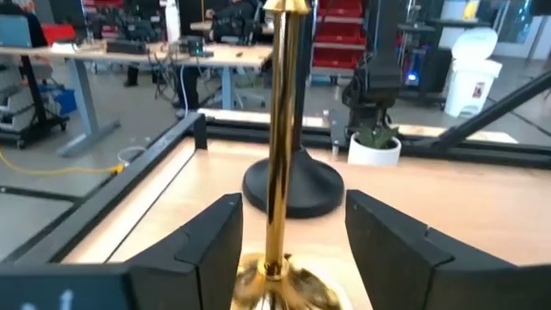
(1) Pixel 10,210: less than 400 centimetres from camera?
Solution: yes
(2) Depth-wise, how much farther is pixel 20,61 than pixel 361,162?
Solution: approx. 174.2 centimetres
(3) Could you estimate how far pixel 68,300 is from the camera?
Solution: approx. 3.4 centimetres
(4) Find the distance between pixel 442,140 and the camera.
Solution: approx. 59.1 centimetres
(5) distance camera pixel 435,48
Solution: approx. 343.4 centimetres
